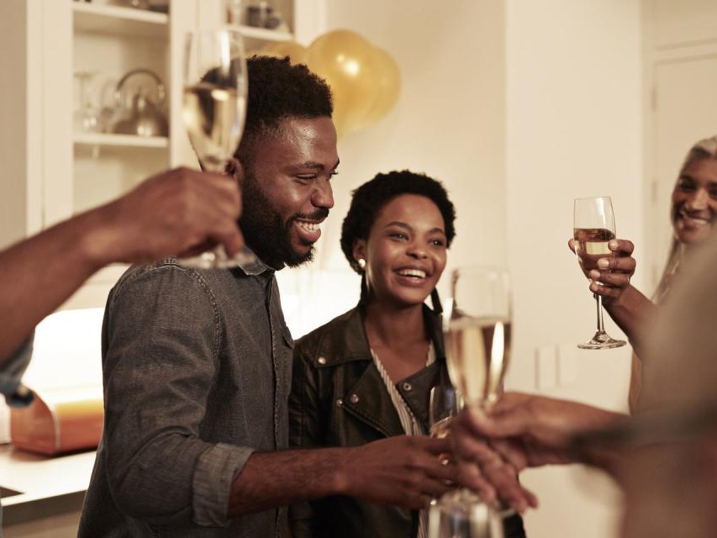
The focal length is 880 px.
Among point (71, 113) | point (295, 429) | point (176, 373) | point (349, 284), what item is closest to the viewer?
point (176, 373)

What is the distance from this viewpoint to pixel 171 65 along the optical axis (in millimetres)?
2939

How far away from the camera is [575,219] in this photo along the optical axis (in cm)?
166

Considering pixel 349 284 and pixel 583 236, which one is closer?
pixel 583 236

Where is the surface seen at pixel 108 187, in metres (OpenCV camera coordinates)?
(-0.83, -0.27, 2.91)

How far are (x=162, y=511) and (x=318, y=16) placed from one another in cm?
257

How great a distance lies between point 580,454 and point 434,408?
1.93ft

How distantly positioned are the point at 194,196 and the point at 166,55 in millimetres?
2329

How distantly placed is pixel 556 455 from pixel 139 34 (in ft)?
7.96

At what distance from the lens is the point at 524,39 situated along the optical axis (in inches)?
118

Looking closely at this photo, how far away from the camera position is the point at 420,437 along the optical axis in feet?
3.64

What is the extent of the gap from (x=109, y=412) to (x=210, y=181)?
0.50 meters

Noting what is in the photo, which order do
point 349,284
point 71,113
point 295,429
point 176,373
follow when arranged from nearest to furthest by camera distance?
1. point 176,373
2. point 295,429
3. point 71,113
4. point 349,284

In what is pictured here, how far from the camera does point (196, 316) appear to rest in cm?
125

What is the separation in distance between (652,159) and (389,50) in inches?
46.2

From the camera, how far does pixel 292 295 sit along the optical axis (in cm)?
331

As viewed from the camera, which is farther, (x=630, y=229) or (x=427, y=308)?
(x=630, y=229)

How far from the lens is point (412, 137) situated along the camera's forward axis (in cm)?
322

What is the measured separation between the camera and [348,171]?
343cm

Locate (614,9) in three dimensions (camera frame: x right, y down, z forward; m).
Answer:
(1.00, -1.02, 3.44)

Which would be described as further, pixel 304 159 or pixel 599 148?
pixel 599 148

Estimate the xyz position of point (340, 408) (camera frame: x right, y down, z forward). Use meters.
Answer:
(-0.04, 0.29, 1.81)

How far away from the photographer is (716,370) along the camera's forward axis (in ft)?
1.48
